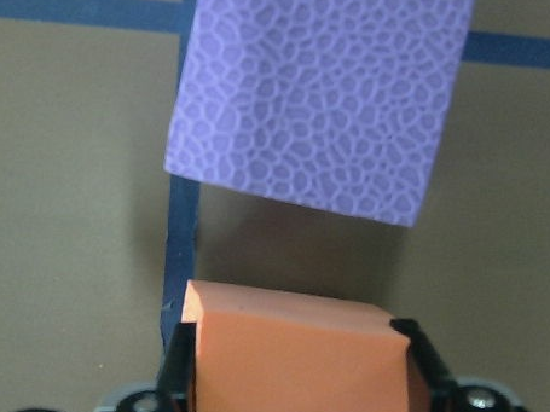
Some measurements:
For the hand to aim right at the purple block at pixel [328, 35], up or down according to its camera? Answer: up
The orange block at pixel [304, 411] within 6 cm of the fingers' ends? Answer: yes
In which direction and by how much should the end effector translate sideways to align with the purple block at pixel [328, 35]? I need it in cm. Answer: 0.4 cm right
